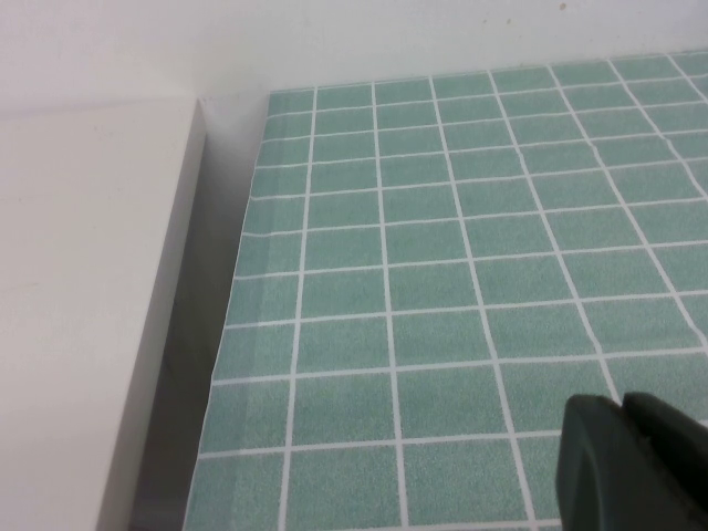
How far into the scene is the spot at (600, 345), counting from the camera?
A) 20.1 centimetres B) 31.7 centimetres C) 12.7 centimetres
B

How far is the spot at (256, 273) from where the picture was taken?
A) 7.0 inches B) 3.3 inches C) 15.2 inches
C

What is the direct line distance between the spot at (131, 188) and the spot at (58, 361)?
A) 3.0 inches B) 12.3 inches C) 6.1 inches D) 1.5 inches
C

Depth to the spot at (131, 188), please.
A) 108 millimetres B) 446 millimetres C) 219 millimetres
B

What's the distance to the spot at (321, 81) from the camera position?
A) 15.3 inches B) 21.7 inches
B

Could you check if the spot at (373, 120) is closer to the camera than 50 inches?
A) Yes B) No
A

